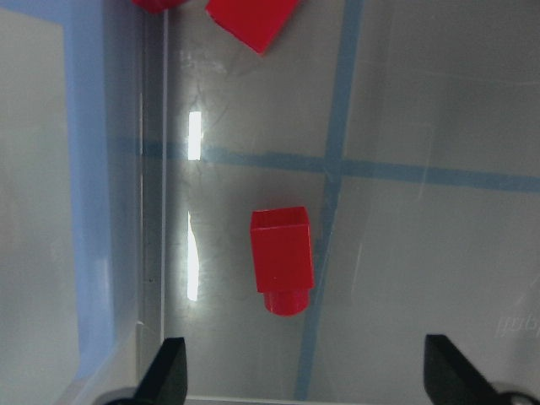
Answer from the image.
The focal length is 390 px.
Q1. am I lined up on the box at (283, 256) to within 1.5cm
A1. no

Q2. Estimate how much forward motion is left before the fingertips draw level with the box at (283, 256). No need to be exact.
A2. roughly 4cm

